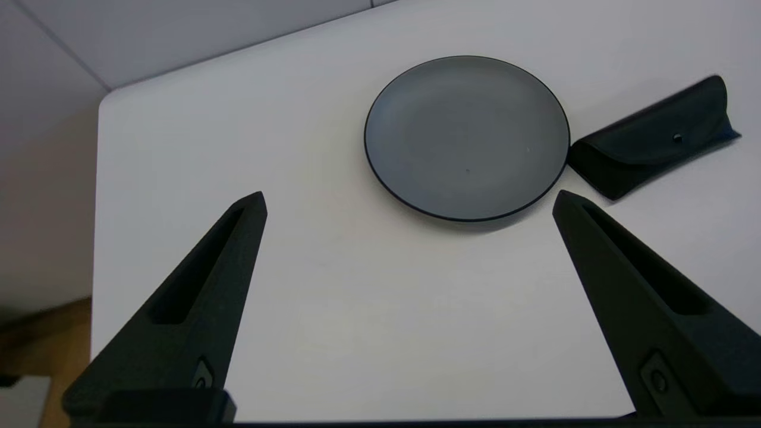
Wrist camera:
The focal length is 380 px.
Any idea how wide the soft black case @ (672,131) is (centimetres)?
=> 7 centimeters
Need the soft black case @ (672,131)'s length. Give it in centimetres.
=> 16 centimeters
In this picture, how far from the camera is the soft black case @ (672,131) (centimetres)?
=> 38 centimeters
